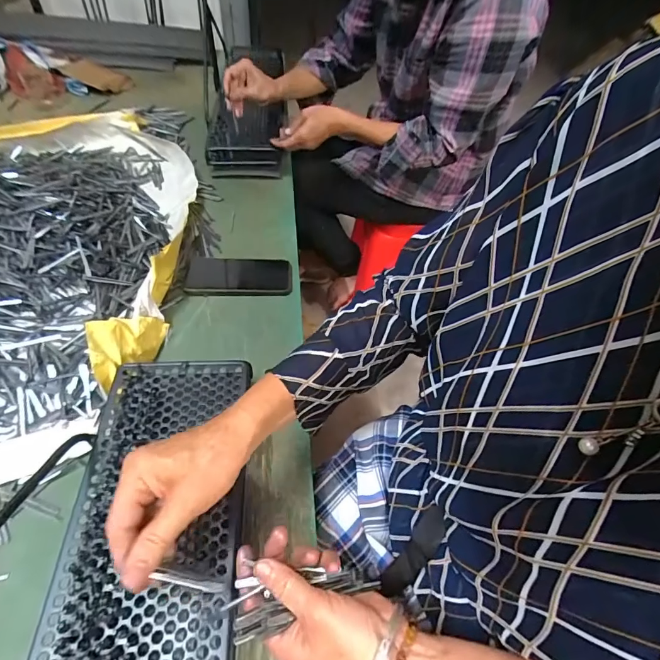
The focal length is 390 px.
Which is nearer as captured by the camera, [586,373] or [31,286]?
[586,373]

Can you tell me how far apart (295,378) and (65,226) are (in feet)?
1.709

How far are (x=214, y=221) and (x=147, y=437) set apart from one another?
46.7 centimetres

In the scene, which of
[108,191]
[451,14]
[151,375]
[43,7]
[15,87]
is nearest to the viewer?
[151,375]

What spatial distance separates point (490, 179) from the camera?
289 millimetres

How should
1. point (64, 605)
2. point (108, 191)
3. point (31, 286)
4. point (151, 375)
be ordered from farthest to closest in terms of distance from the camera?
point (108, 191) → point (31, 286) → point (151, 375) → point (64, 605)

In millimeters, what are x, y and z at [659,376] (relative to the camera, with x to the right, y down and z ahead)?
(171, 24, 204)

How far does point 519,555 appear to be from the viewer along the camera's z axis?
0.838ft

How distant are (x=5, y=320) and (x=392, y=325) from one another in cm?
51.7

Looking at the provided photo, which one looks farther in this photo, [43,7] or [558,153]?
[43,7]

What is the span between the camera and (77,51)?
1177 millimetres

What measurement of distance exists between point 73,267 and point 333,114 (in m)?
0.532

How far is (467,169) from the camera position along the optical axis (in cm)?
86.0

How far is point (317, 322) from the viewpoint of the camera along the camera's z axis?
1.408 m

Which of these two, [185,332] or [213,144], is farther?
[213,144]

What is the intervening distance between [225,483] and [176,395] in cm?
17.5

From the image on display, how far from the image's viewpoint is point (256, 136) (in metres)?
0.837

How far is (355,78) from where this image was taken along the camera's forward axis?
935 mm

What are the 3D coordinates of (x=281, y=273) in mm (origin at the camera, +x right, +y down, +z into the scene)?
(-83, -95, 666)

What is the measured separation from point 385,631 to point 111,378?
1.245ft

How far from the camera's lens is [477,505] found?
0.960 feet

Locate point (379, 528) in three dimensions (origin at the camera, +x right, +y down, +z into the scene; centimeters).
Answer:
(5.4, 21.8, 43.2)

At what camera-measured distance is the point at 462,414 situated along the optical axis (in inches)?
12.48
